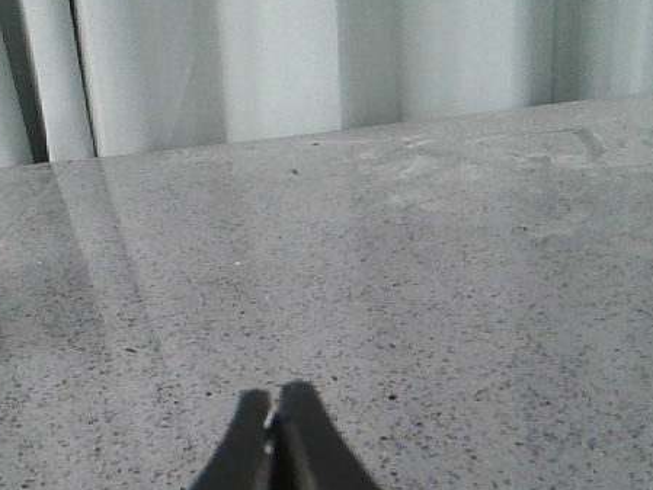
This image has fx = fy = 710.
Work out how far the spot at x=327, y=349 is from the camera's viewpoint. In inches, please.
The depth is 12.5 inches.
What's the straight distance from the spot at x=439, y=135 over to the spot at x=141, y=3? In inches, please.
Straight line: 11.1 inches.
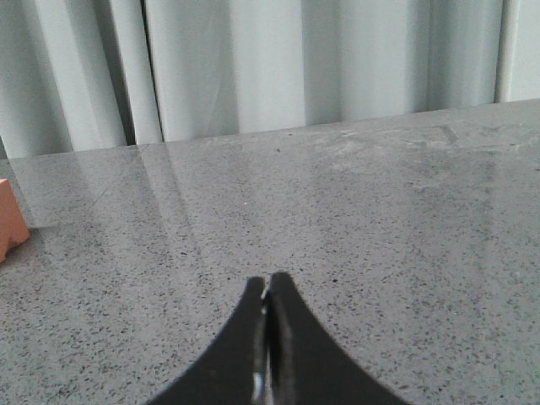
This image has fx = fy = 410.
Work out how far the spot at x=162, y=46 is from the camera's viewpoint. In inches, please.
The depth is 24.1 inches.
What's the straight distance from the spot at x=322, y=163 over to the spot at x=484, y=175? In inches, please.
Straight line: 6.8 inches.
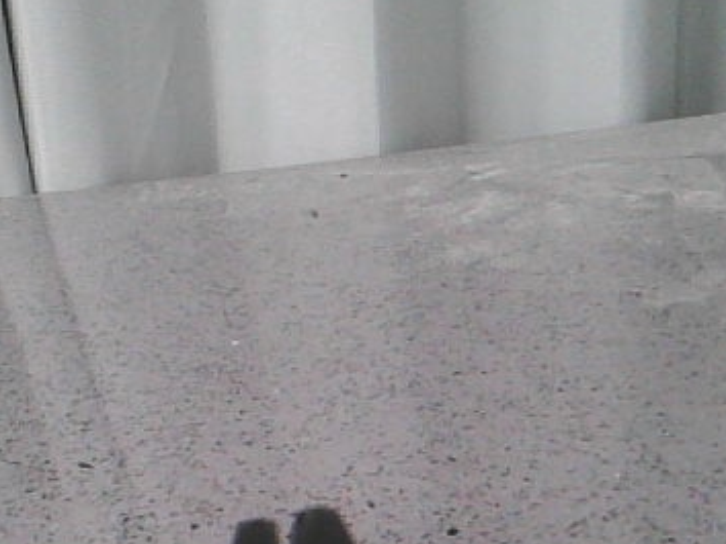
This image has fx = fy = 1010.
Work out how far the spot at x=87, y=212 is from the camera's viewpoint. In inches, please.
The depth is 24.0 inches.
What's the straight distance from the spot at x=647, y=13 over to the spot at x=626, y=204? In inches, please.
Straight line: 7.5 inches.
